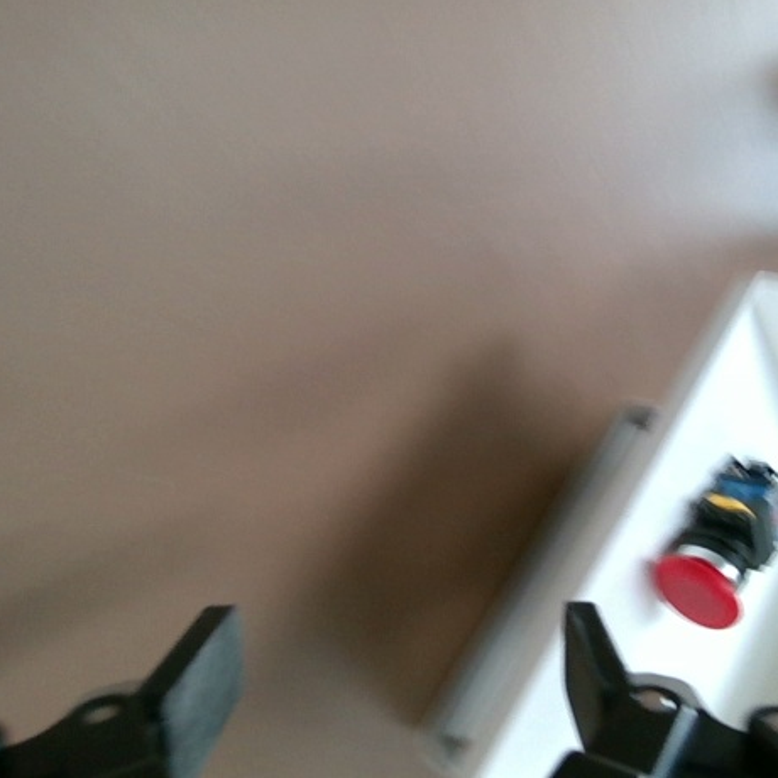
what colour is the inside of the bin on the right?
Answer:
White
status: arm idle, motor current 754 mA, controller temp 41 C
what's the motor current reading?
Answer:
754 mA
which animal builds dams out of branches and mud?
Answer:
Beaver
How far is the button at <728, 545> from the end of the gripper fingers? Roughly is fine. Tell me briefly.
Answer:
Approximately 18 centimeters.
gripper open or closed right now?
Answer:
Open
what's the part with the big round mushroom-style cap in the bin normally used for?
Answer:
Emergency stopping a machine
